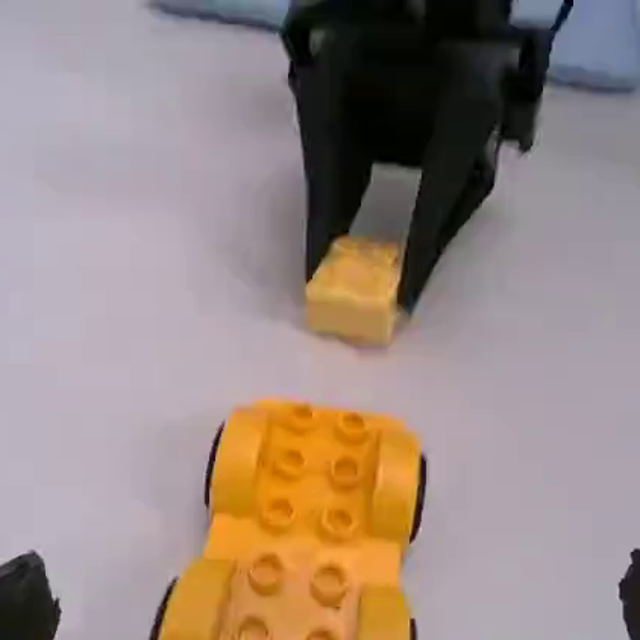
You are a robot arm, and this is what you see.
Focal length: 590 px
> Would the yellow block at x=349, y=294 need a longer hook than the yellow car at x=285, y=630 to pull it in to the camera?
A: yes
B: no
A
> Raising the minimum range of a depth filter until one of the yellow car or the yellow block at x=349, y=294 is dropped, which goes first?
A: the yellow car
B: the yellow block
A
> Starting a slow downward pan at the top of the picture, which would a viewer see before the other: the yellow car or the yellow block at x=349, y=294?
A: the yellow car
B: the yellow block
B
